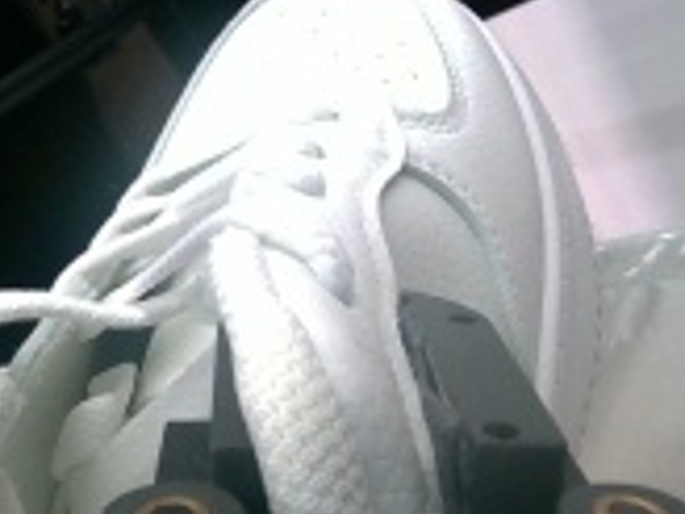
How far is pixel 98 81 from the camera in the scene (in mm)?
1373

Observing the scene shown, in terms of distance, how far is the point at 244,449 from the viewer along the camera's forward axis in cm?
8.3

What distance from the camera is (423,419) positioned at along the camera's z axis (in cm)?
8.9

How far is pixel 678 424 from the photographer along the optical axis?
0.277 meters

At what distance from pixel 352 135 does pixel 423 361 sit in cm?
5.7

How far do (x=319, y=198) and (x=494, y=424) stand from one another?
1.99 inches

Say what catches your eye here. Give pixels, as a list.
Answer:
- white mesh tongue (319, 507)

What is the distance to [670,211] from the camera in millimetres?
1808

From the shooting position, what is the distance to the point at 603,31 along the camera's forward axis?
1675mm

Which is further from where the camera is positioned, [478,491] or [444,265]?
[444,265]

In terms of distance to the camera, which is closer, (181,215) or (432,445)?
(432,445)

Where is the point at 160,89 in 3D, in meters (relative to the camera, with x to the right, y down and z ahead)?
(-0.288, -0.262, 1.431)

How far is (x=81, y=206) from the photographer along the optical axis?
134.0cm

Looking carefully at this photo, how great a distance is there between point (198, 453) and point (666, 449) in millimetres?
214

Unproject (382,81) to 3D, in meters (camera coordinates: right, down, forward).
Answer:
(0.007, -0.031, 0.164)

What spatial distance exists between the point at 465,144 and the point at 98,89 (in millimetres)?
1300

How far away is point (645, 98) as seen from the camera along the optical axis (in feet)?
5.602

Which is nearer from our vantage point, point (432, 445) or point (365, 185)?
point (432, 445)
